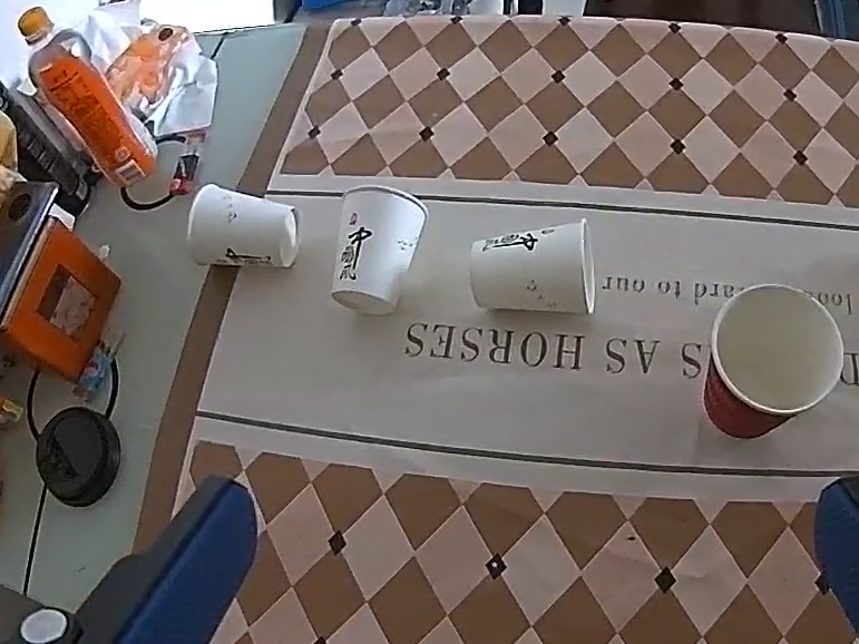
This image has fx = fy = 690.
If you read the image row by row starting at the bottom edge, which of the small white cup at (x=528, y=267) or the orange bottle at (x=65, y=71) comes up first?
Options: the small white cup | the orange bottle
the small white cup
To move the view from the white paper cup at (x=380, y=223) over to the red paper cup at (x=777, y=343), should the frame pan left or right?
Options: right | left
right
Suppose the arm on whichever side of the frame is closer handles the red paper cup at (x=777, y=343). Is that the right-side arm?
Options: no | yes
yes
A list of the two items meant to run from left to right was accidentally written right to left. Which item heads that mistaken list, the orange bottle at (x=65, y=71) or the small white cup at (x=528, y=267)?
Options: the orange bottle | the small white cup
the small white cup
